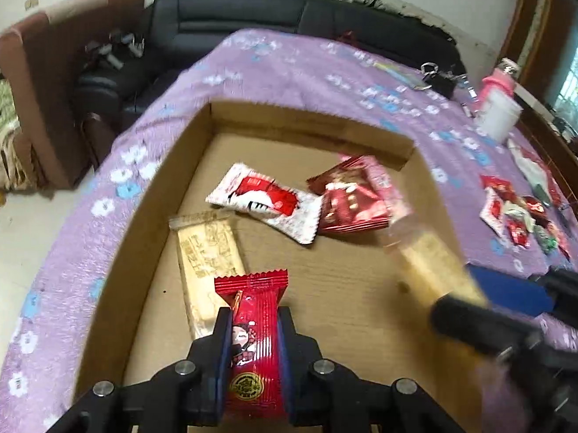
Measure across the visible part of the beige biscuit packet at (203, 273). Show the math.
Actual size: about 3.6 cm
Edge pixels: (181, 278), (244, 266)
Size in the image = sqrt((244 - 181)^2 + (278 - 266)^2) = 64 px
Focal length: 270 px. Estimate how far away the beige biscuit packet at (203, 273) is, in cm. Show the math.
Distance from the camera = focal length * actual size / size in the image = 270 * 3.6 / 64 = 15.2 cm
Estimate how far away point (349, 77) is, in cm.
38.4
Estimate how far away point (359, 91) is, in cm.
35.0
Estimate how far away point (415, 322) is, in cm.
15.5
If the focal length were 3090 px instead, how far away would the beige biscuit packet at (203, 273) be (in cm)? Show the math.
Distance from the camera = focal length * actual size / size in the image = 3090 * 3.6 / 64 = 173.8 cm
